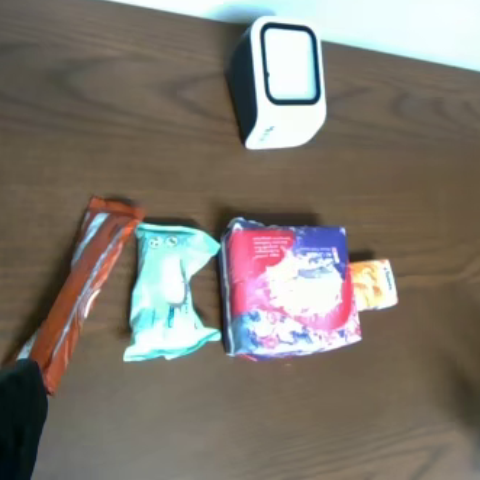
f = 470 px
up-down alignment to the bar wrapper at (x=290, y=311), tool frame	192 millimetres down
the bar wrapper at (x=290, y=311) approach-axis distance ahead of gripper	279 millimetres
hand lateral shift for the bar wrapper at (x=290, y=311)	16 millimetres to the right
